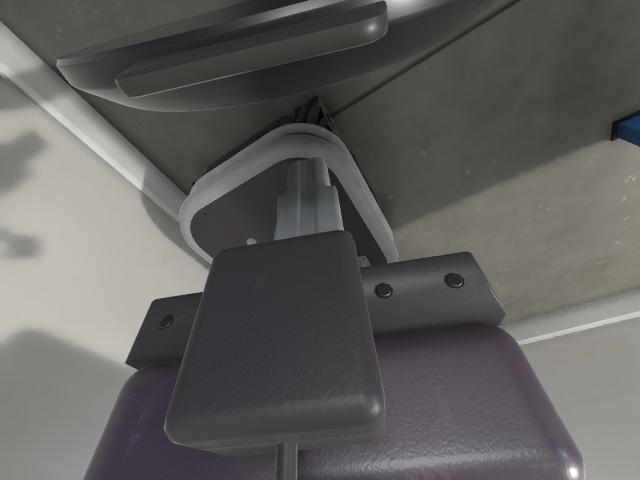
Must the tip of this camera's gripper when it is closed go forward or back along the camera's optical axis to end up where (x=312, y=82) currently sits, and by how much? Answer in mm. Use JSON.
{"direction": "back", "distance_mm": 58}

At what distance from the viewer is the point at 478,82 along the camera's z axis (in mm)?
609

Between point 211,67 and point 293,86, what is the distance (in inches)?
1.56

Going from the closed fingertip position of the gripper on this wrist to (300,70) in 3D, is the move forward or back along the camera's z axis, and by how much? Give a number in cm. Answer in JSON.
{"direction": "back", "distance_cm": 6.7}

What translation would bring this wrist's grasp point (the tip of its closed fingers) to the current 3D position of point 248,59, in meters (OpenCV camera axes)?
(-0.012, -0.008, -0.092)

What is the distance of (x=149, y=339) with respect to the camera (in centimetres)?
7.2

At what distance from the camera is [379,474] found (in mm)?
45

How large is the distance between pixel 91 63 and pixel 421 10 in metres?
0.109

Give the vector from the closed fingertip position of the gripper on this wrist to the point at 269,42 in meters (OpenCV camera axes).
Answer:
(-0.006, -0.010, -0.094)

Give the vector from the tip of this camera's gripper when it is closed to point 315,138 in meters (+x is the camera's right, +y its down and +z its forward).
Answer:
(-0.003, -0.143, 0.312)

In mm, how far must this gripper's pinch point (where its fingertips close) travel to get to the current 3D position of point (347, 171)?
351

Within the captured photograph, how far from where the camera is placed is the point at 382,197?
2.640 feet

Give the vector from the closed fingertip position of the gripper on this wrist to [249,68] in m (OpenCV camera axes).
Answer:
(-0.012, -0.006, -0.091)

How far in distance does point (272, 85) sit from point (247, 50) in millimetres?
34

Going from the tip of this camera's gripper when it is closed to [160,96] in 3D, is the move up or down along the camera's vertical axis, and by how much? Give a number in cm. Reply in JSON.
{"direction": "up", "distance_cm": 1.8}

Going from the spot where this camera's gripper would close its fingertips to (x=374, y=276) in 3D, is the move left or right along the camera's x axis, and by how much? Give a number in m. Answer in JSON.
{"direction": "right", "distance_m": 0.020}

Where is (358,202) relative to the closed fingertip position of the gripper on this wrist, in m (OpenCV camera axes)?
(0.081, -0.039, 0.373)

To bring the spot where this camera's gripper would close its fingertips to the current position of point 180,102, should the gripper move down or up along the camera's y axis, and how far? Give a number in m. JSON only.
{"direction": "up", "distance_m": 0.018}

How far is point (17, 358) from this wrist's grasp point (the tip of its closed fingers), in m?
0.523

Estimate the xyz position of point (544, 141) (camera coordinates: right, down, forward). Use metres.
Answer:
(0.587, -0.258, 0.699)
